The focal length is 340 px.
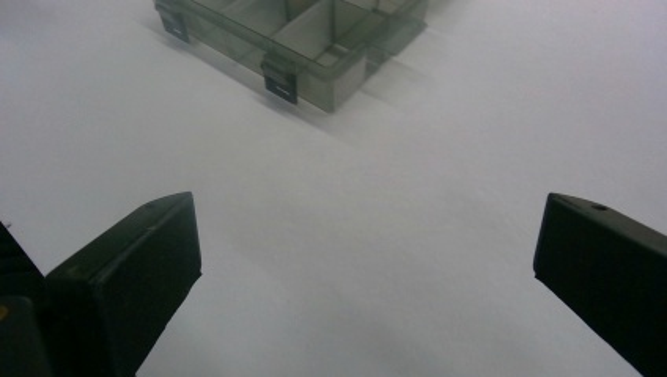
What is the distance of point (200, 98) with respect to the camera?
25.3 centimetres

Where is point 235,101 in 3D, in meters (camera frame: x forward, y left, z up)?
(0.250, 0.072, 0.064)

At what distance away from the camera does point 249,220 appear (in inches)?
7.92

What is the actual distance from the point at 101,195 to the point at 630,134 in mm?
346

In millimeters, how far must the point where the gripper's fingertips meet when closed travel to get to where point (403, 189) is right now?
103

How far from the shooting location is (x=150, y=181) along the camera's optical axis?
0.713ft

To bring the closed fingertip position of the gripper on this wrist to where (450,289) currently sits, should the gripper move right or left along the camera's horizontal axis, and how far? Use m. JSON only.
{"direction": "right", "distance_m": 0.053}

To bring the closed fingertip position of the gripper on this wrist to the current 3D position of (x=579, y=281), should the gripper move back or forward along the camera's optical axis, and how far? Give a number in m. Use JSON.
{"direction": "back", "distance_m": 0.034}

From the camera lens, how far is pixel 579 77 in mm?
254

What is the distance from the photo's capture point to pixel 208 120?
24.2 centimetres

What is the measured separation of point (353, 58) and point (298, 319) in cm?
15.5

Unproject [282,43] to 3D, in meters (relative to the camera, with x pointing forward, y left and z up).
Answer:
(0.226, 0.033, 0.096)

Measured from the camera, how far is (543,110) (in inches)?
9.40

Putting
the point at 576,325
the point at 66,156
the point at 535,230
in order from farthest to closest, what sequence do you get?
the point at 66,156 → the point at 535,230 → the point at 576,325

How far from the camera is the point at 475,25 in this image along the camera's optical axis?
11.32 inches

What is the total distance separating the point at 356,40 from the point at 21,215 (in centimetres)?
24.9

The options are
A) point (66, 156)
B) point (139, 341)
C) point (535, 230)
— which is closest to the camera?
point (139, 341)

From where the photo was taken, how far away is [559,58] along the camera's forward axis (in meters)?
0.27

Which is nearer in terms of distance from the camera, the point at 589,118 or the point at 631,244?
the point at 631,244

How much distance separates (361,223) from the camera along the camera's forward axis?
0.20m

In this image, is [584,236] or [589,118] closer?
[584,236]

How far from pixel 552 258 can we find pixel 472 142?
0.504 ft

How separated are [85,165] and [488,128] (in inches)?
10.65

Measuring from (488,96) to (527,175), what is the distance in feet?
0.22

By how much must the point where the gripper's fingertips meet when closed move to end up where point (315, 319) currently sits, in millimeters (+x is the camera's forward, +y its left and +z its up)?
(60, 18, -60)

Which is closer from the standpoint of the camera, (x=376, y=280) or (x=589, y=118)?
(x=376, y=280)

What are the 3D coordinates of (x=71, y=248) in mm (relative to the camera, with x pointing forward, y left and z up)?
(195, 150, -35)
